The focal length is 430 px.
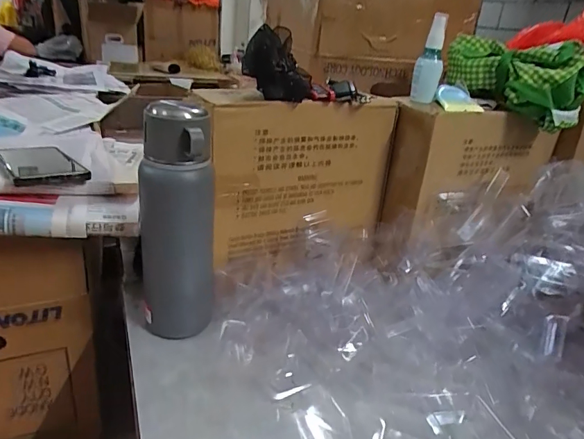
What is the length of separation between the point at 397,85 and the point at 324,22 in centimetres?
21.5

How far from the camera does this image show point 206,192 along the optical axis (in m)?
0.491

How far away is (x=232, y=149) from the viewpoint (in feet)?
1.864

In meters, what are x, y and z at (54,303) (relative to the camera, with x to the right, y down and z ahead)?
(-0.337, 0.118, 0.614)

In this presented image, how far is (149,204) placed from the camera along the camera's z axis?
50.7 centimetres

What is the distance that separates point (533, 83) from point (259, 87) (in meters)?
0.387

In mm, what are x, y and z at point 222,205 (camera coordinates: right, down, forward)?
(-95, -19, 588)

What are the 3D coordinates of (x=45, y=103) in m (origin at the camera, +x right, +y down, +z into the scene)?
(-0.629, -0.296, 1.106)

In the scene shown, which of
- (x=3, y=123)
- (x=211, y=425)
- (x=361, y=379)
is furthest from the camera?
(x=3, y=123)

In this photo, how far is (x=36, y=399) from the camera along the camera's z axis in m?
0.671

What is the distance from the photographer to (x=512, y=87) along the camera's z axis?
0.638 m

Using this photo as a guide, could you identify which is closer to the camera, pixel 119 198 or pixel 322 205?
pixel 119 198

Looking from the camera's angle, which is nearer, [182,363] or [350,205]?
[182,363]

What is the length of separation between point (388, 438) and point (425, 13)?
0.721 metres

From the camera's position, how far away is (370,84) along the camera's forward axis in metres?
0.852

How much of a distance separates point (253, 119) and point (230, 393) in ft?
1.091

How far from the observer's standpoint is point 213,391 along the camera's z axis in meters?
0.472

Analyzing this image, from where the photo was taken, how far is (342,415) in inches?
17.94

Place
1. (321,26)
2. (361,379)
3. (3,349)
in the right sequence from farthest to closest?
(321,26)
(3,349)
(361,379)

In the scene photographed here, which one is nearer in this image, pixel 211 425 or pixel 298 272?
pixel 211 425

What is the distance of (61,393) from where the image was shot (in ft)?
2.237

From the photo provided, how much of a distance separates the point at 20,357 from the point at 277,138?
489 millimetres

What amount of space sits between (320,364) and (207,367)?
5.22 inches
